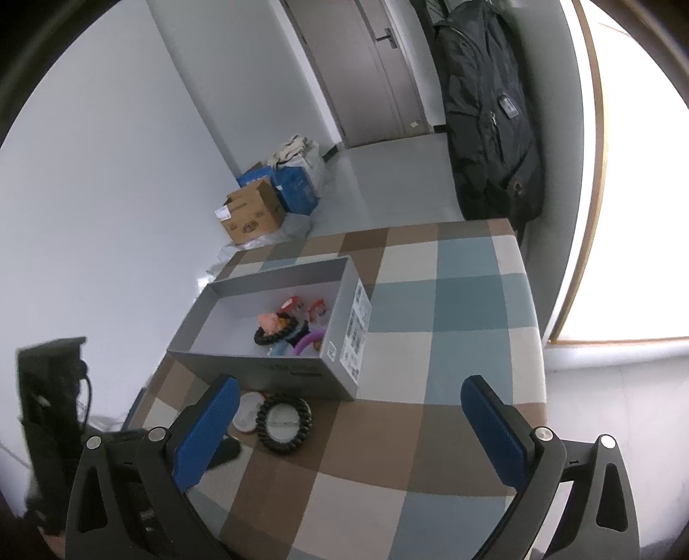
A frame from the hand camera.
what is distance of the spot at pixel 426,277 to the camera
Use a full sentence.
Looking through the camera, the spot at pixel 426,277 is about 0.256 metres away.
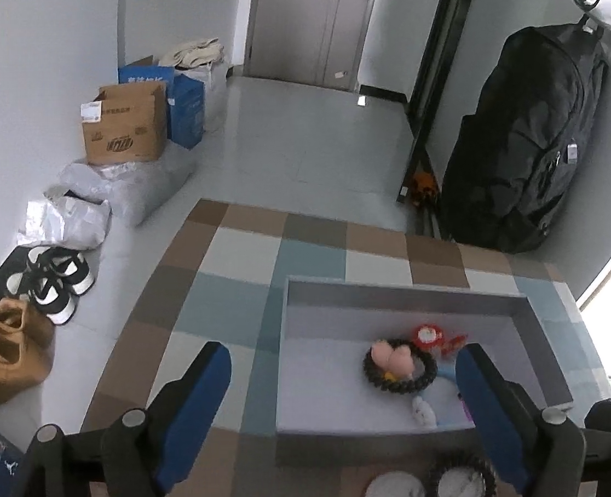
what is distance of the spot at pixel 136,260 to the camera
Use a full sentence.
Looking through the camera, the spot at pixel 136,260 is about 0.850 metres away.
